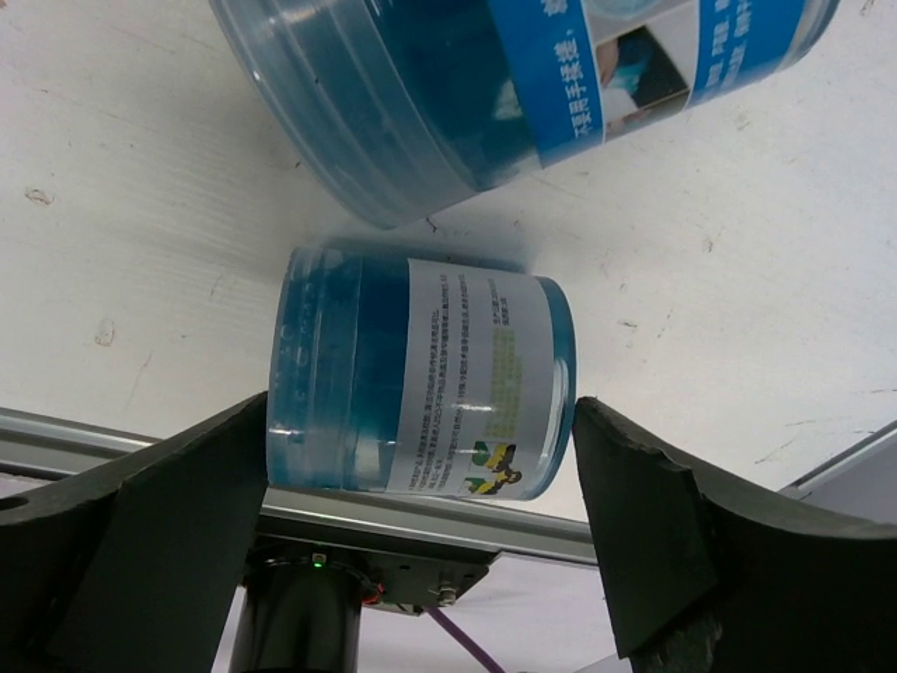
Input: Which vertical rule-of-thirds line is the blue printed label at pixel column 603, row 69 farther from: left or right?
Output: left
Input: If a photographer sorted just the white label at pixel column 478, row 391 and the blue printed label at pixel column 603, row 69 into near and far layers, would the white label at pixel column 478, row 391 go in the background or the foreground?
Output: the background
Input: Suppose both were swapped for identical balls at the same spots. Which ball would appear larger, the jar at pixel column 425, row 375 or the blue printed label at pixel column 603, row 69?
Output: the blue printed label
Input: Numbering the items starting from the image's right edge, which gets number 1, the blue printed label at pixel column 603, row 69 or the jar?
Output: the blue printed label
